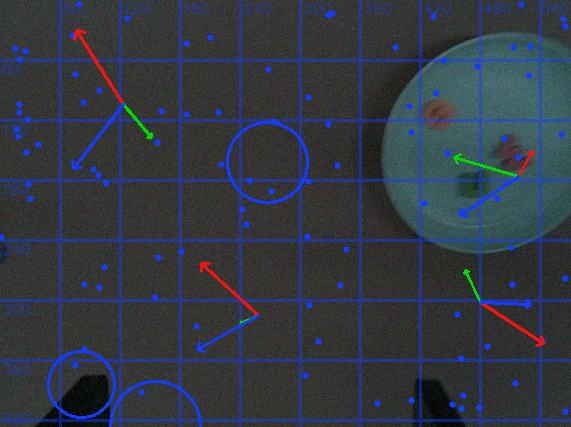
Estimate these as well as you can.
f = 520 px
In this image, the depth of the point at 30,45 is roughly 17.2 in.
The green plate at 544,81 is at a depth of 17.3 in.
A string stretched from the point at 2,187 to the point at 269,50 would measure 10.9 in.
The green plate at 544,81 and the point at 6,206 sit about 19.7 in from each other.
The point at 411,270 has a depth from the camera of 20.2 in.
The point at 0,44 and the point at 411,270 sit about 16.6 in from each other.
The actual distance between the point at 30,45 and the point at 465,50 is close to 14.4 in.
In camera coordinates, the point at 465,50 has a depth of 16.6 in.
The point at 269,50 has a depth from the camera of 17.3 in.
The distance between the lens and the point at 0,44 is 17.2 in.
